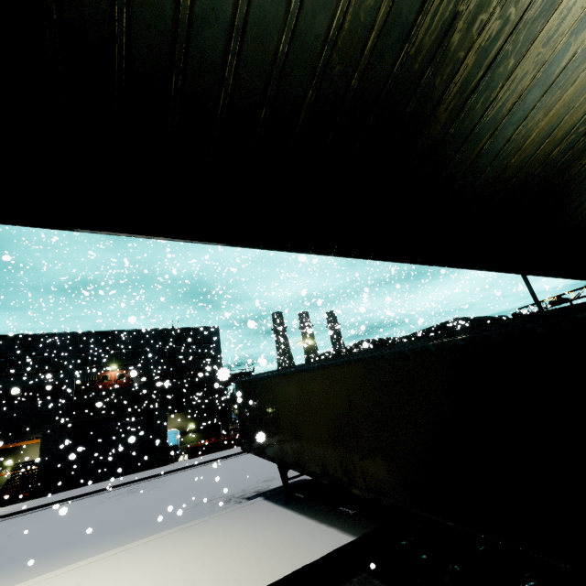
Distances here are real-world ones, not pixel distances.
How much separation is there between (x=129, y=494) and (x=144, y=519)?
7.35 metres

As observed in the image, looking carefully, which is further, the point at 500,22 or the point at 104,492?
the point at 104,492

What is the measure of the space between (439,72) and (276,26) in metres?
2.24

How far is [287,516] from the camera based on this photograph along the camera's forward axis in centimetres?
805

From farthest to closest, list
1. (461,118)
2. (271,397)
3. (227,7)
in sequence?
1. (271,397)
2. (461,118)
3. (227,7)

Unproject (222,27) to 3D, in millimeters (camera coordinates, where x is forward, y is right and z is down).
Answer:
(2736, -663, -2476)

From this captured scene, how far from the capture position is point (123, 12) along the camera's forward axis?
245 cm

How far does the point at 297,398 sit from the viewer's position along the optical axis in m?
8.30

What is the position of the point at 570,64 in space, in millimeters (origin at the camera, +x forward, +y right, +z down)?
(4375, 4149, -3411)

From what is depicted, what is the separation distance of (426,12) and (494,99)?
1.89 m

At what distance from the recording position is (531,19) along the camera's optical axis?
3699mm

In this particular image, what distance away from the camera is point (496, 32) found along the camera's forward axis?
3658 millimetres

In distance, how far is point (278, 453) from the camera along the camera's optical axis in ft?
30.2

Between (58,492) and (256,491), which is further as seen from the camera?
(58,492)

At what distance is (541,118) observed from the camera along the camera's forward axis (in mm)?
4922

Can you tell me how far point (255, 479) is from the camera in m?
14.7

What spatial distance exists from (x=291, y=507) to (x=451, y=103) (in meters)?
10.4

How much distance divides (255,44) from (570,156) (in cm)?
668

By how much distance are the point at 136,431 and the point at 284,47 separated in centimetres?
3053

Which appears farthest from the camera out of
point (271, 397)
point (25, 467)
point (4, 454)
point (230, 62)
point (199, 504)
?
point (4, 454)

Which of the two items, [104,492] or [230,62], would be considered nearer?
[230,62]

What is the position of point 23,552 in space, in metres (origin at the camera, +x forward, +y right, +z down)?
(10.51, -9.67, 9.31)

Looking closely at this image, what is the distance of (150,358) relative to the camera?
35500 mm
